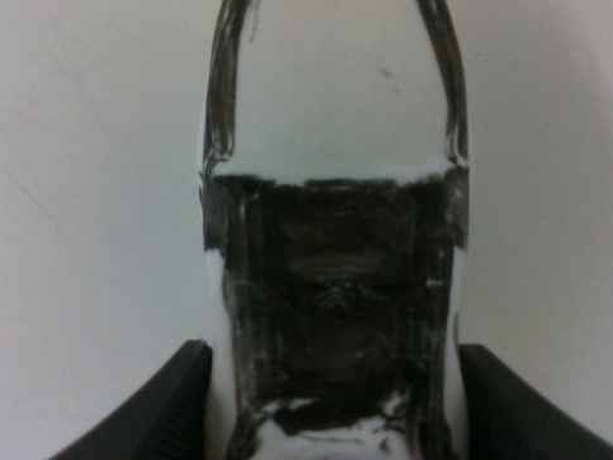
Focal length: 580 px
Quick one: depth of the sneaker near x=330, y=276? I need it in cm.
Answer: ~9.1 centimetres
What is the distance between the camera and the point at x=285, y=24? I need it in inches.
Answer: ~3.7 inches
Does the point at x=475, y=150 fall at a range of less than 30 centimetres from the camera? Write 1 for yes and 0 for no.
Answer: 1
